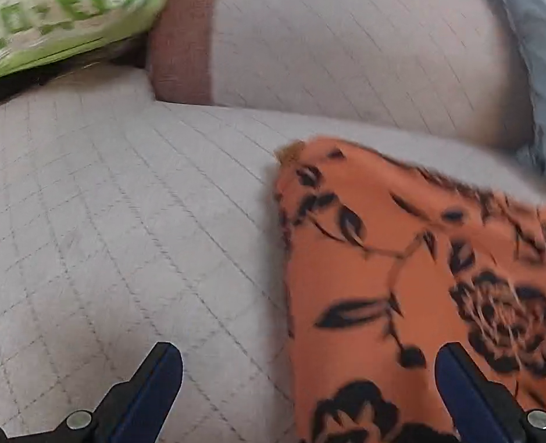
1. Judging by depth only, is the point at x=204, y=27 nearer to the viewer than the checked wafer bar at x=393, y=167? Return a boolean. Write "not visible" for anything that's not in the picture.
not visible
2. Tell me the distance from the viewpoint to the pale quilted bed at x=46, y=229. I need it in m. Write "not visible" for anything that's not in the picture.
0.245 meters.
